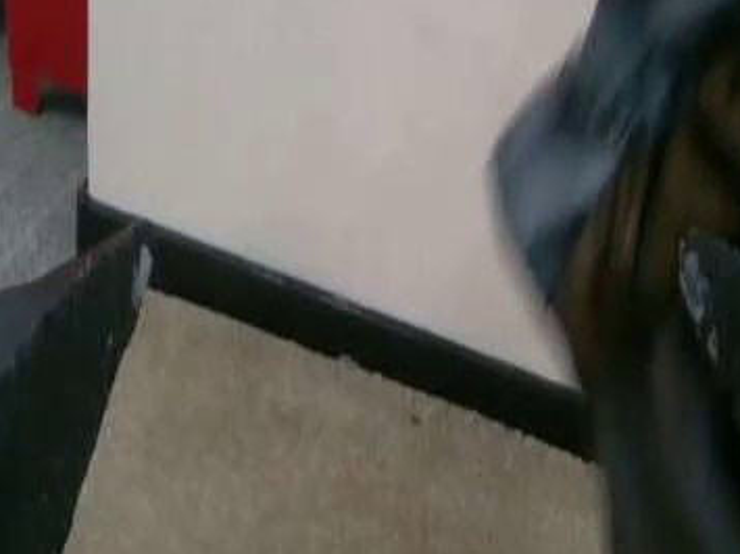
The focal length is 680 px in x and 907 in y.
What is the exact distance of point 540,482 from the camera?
2.020 feet

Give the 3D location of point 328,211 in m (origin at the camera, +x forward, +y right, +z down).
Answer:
(0.591, -0.036, -0.043)

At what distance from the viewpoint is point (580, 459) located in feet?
2.096

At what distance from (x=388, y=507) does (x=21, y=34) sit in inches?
22.31

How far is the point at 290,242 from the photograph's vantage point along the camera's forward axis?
61.2cm

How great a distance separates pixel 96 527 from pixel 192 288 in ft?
0.664

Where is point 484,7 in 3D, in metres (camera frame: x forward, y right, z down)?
(0.491, 0.084, -0.149)

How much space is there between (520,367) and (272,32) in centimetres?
31.2

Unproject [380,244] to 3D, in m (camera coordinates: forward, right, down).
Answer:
(0.594, 0.009, -0.021)

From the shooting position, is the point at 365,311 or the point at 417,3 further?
the point at 365,311

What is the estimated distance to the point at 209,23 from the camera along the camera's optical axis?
537mm

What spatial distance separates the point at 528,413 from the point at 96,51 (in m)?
0.455

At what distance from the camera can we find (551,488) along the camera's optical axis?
2.016 ft

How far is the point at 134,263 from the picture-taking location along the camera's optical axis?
11.6cm

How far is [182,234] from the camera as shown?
0.630 metres

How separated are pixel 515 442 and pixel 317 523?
206 millimetres

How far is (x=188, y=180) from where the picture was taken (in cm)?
60.4

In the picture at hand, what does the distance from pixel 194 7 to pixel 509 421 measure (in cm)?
39.4

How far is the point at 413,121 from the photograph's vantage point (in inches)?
21.29

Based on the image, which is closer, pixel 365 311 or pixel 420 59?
pixel 420 59
